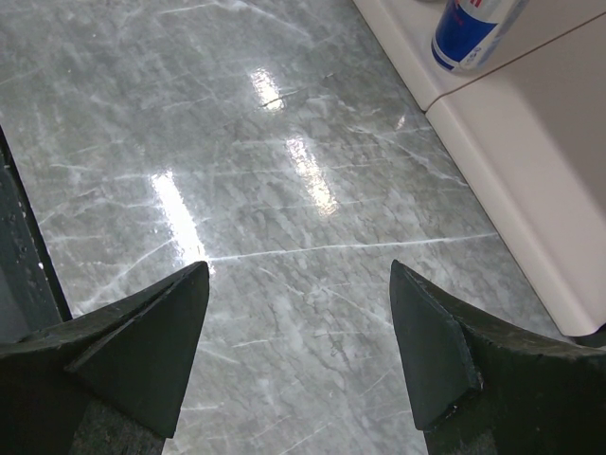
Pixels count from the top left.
| gripper advance to level with the Red Bull can | 0.209 meters. |
| L/R of the Red Bull can w.r.t. gripper | Right. |
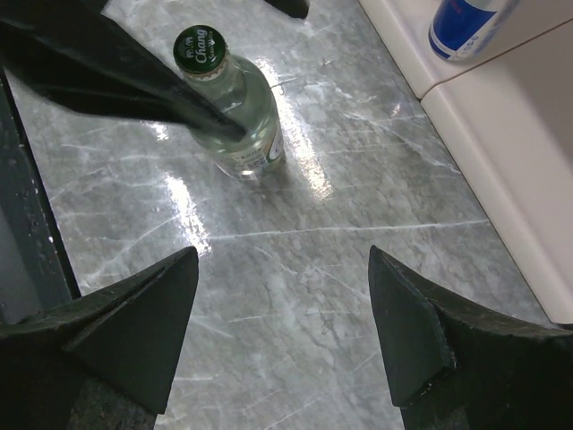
| gripper advance to level with the bottle seen at (229,81) | 0.096 meters. |
| L/R of the green cap w.r.t. gripper | Left. |
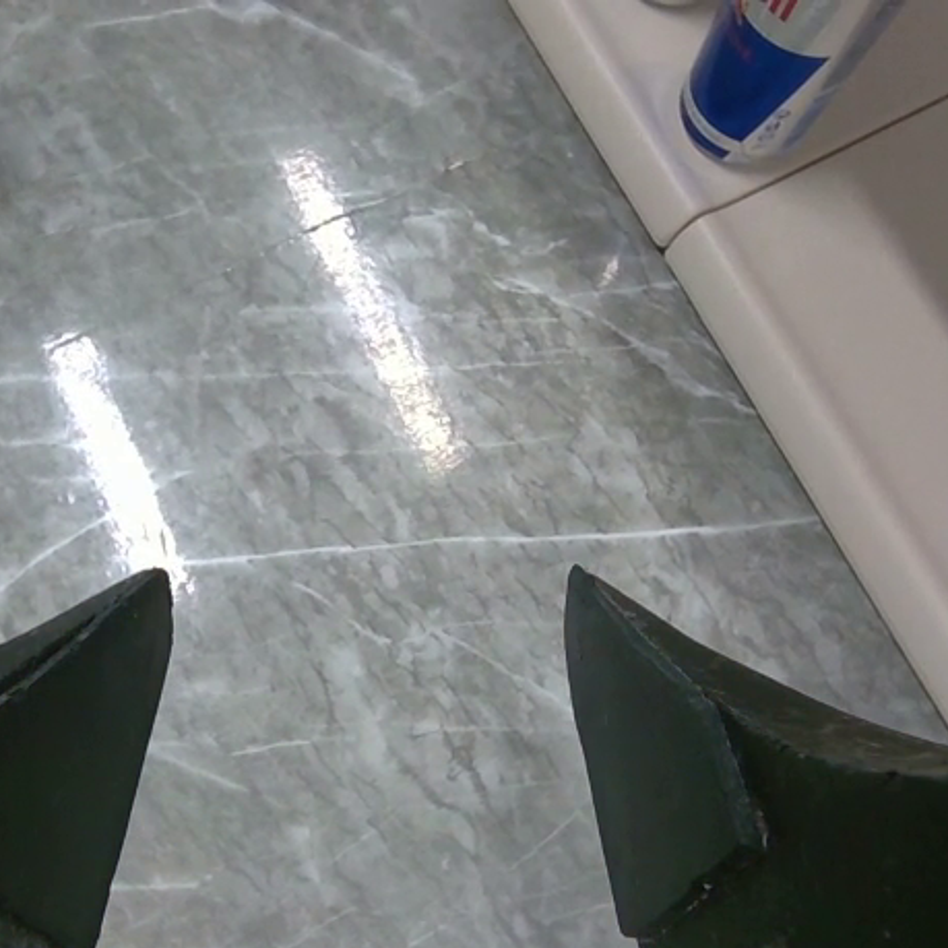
| gripper advance to level with the Red Bull can | 0.205 meters. |
| L/R of the Red Bull can w.r.t. gripper | Right. |
